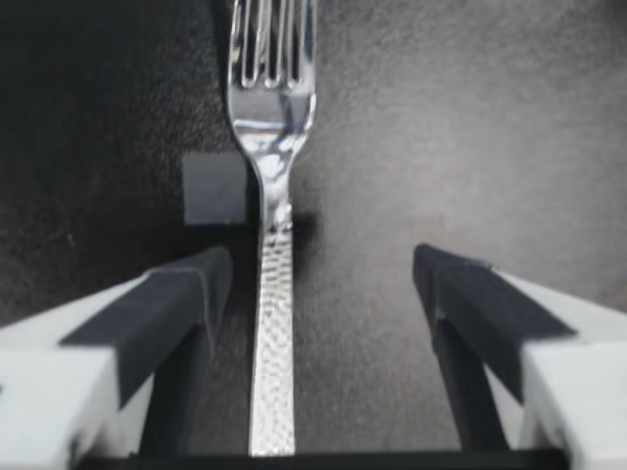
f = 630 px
Question: Is the camera more than 23cm away from the spot at [219, 91]? (yes/no)
Answer: No

Question: How much distance separates the camera from the spot at [592, 287]? I need it in cm.
Answer: 21.7

Question: The spot at [269, 21] vs the spot at [397, 408], which is nearer the lens?
Answer: spot at [269, 21]

